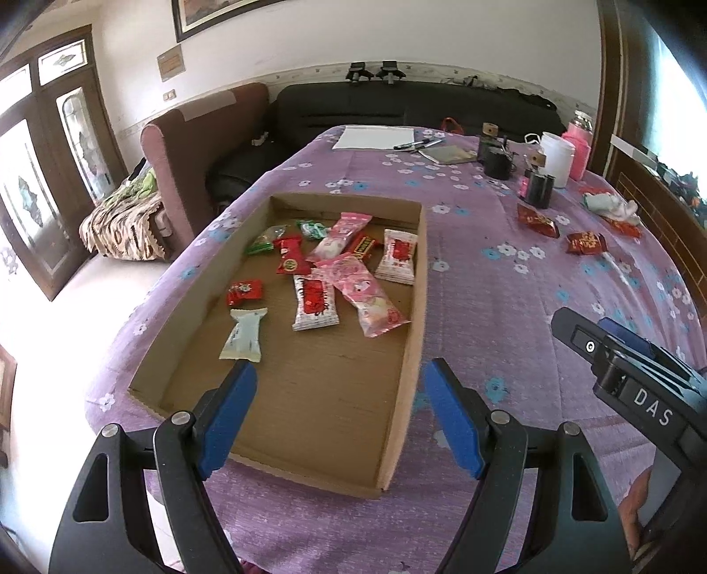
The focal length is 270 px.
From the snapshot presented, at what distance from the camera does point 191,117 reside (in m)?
0.963

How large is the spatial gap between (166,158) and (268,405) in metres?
1.264

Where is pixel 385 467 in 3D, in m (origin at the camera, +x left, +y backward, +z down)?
(-0.027, -0.141, 0.109)

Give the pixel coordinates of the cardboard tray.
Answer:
(418, 300)

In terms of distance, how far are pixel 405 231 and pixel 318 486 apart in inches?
10.95

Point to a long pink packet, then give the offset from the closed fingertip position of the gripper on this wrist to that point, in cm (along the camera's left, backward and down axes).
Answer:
[364, 296], offset (-2.0, -9.5, -3.0)

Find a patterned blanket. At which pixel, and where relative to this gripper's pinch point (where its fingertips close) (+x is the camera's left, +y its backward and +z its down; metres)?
(123, 225), offset (1.410, -1.197, -0.456)

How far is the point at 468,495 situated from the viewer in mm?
127

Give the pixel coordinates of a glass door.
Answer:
(26, 194)

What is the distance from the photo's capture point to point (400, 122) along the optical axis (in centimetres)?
126.8

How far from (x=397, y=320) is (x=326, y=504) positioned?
15.1 centimetres

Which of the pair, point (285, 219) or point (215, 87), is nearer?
point (285, 219)

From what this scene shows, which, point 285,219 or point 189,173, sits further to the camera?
point 189,173

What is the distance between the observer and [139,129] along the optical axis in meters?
1.805

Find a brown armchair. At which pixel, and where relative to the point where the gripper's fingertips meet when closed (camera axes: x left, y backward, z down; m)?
(199, 146), offset (0.702, -0.955, -0.748)

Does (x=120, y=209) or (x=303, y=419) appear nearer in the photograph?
(x=303, y=419)

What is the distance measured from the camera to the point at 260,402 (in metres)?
0.188

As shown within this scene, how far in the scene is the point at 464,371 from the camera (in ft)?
0.639

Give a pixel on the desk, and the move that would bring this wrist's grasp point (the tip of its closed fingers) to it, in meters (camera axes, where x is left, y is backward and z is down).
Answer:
[507,309], offset (-0.163, -0.100, -0.016)

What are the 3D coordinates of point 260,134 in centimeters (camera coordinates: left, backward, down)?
(49.1, -143.6, -95.5)

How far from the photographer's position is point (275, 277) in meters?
0.278

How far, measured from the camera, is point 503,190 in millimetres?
389

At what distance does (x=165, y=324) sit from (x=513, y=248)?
38.7 centimetres
